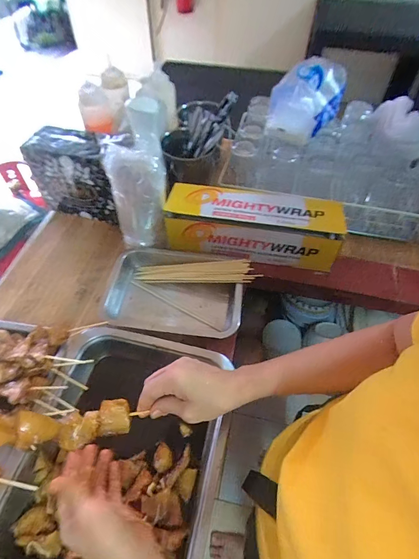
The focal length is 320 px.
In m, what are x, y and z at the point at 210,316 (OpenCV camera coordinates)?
(0.001, 0.073, 0.635)

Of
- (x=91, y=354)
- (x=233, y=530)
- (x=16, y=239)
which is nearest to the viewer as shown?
(x=91, y=354)

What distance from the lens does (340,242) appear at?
2.059 ft

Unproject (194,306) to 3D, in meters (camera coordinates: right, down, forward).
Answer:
(-0.031, 0.056, 0.652)

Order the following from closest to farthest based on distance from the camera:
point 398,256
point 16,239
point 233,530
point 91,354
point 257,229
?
point 91,354 → point 257,229 → point 398,256 → point 233,530 → point 16,239

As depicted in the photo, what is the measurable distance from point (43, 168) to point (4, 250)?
682 millimetres

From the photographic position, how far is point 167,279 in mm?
665

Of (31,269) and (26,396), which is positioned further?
(31,269)

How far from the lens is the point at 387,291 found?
679 millimetres

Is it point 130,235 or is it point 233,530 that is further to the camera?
point 233,530

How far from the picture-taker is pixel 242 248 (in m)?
0.685

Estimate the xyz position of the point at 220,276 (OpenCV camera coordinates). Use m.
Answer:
(0.023, -0.007, 0.643)

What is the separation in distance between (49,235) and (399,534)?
78.2 centimetres

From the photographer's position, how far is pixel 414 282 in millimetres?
690

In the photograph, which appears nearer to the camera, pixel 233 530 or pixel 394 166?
pixel 394 166

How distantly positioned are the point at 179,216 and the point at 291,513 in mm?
508

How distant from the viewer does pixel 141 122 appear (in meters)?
0.578

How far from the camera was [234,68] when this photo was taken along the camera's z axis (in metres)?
2.039

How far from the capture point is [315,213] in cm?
64.3

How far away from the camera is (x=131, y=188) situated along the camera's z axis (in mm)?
575

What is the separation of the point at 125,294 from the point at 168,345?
171mm

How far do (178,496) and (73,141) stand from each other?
26.79 inches

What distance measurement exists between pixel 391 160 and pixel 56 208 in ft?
2.490
